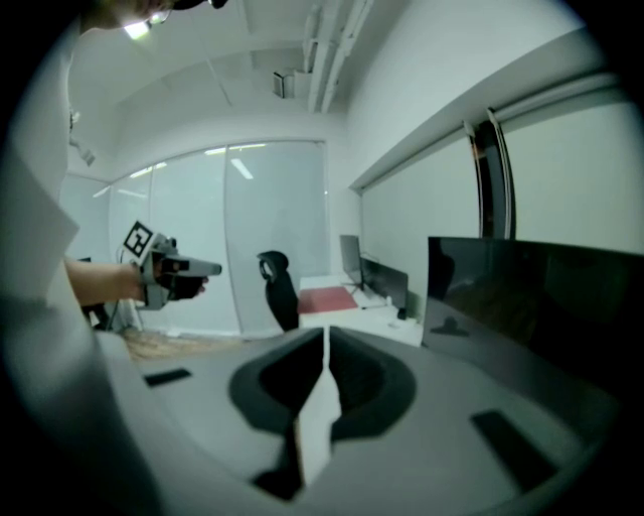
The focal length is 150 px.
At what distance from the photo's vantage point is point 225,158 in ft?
4.75

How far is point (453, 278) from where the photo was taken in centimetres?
29.7

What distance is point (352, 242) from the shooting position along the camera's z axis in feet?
3.36

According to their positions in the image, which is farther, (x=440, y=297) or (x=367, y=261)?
(x=367, y=261)

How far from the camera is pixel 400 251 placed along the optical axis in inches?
42.48

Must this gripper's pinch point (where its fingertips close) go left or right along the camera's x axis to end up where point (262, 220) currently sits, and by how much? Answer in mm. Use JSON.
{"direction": "left", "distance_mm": 724}

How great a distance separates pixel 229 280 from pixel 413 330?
181.9cm

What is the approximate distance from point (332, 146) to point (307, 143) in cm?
30.8

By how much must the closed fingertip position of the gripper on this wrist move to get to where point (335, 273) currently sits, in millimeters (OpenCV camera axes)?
(103, 180, 1672)

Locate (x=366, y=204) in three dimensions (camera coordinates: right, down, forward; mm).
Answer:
(432, -548, 1599)

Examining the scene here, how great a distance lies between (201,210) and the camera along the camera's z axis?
4.803 feet

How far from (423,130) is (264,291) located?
6.496 feet

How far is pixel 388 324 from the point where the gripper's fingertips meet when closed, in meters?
0.75

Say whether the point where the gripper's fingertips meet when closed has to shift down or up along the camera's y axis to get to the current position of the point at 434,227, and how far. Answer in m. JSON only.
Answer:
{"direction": "up", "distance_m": 0.204}

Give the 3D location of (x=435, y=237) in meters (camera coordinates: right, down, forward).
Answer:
(0.280, -0.043, 0.346)

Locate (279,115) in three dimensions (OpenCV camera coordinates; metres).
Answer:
(-0.609, -1.746, 1.475)

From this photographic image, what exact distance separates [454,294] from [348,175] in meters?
1.75

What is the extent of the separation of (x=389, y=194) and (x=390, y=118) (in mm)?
572

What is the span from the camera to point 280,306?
69.9 cm

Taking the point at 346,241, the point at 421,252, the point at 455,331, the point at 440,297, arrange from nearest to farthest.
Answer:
the point at 455,331
the point at 440,297
the point at 421,252
the point at 346,241

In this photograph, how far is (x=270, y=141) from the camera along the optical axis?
1.51 metres

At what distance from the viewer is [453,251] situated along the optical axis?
29.2 centimetres

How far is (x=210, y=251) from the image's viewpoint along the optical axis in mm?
1525

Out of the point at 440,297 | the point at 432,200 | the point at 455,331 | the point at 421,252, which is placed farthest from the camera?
the point at 421,252

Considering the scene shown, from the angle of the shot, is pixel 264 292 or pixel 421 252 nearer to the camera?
pixel 421 252

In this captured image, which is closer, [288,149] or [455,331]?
[455,331]

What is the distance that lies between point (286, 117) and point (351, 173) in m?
1.13
